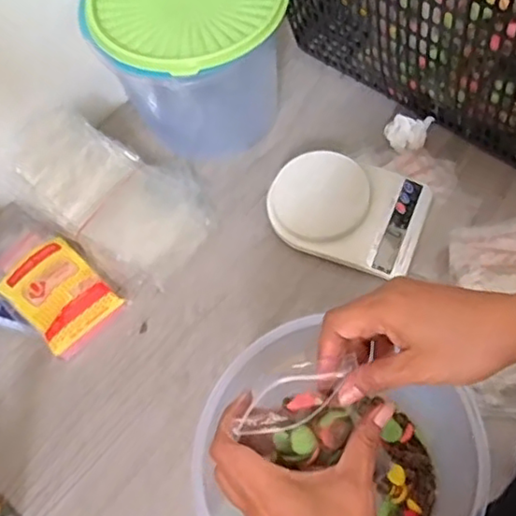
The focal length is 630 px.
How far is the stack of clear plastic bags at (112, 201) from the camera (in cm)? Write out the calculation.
Opposite edges: (31, 122), (187, 260)
Real span: about 24.3 cm
Span in pixels = sqrt((187 - 31)^2 + (260 - 122)^2) = 208 px
Depth = focal length * real span / span in pixels = 630 * 24.3 / 208 = 73.6 cm
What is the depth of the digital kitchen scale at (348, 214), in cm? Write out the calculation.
Opposite edges: (268, 187), (418, 238)
Real span: about 18.5 cm
Span in pixels = sqrt((418 - 268)^2 + (238 - 187)^2) = 158 px
Depth = focal length * real span / span in pixels = 630 * 18.5 / 158 = 73.8 cm
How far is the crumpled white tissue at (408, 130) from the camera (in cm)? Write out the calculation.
Opposite edges: (383, 131), (428, 131)
Real span: about 5.6 cm
Span in pixels = 428 - 383 = 45 px
Depth = focal length * real span / span in pixels = 630 * 5.6 / 45 = 78.4 cm
